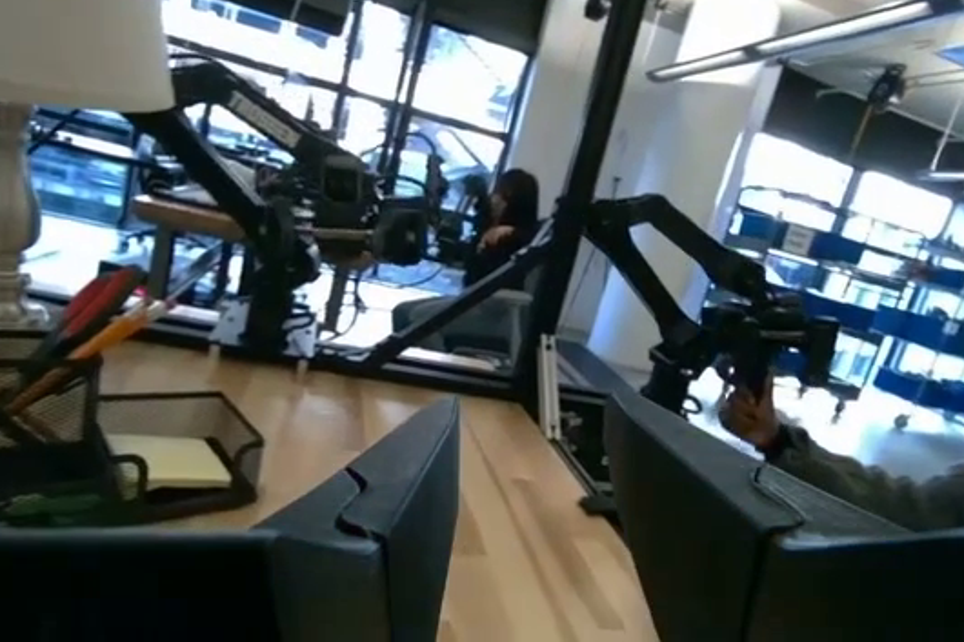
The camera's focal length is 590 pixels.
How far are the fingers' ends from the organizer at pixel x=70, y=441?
0.415 m, roughly.
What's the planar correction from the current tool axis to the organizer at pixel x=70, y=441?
Move the gripper 0.293 m left and 0.159 m down.
